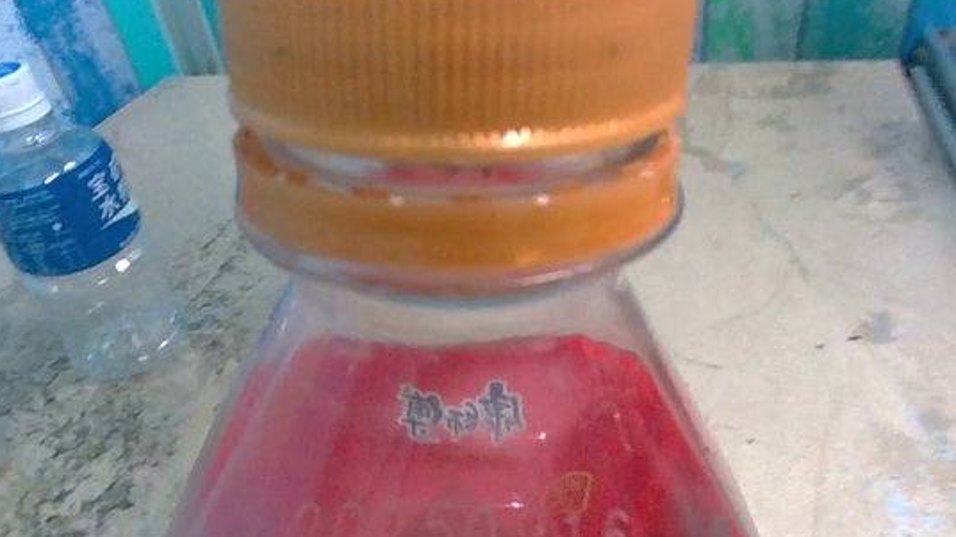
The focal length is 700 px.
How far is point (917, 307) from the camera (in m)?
0.330
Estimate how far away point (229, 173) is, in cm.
55.4
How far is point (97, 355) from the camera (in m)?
0.365
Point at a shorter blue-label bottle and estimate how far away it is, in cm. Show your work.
Location: (47, 177)
Endpoints: (6, 247), (127, 187)
Size in pixels = sqrt((127 - 6)^2 + (247 - 187)^2) = 135 px
True size ≈ 6.0 cm
Depth = focal length * true size / size in pixels = 700 * 6.0 / 135 = 31.1 cm
